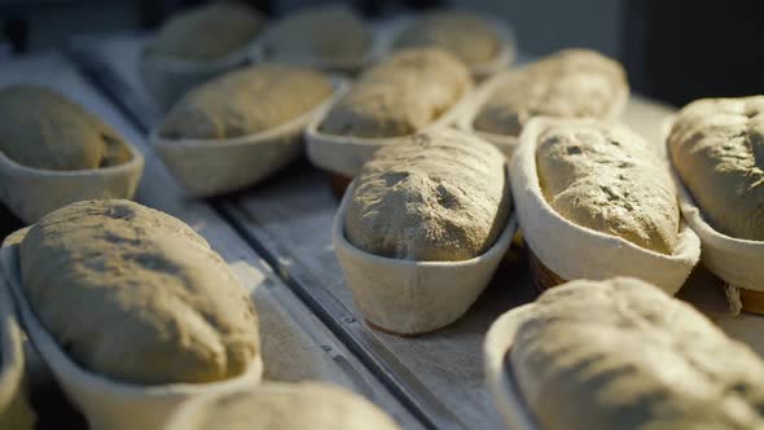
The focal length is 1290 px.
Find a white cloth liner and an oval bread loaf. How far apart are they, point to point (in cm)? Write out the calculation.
White cloth liner: pixel (237, 154), depth: about 141.6 cm
Oval bread loaf: pixel (136, 294), depth: about 101.4 cm
Gap in the image plane: about 13.3 cm
Depth gap = 141.6 - 101.4 = 40.2 cm
Straight-line distance = sqrt(gap in the image plane^2 + depth gap^2) = sqrt(13.3^2 + 40.2^2) = 42.3 cm
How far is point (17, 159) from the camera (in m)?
1.298
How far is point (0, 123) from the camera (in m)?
1.335
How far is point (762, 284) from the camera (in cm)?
116.7
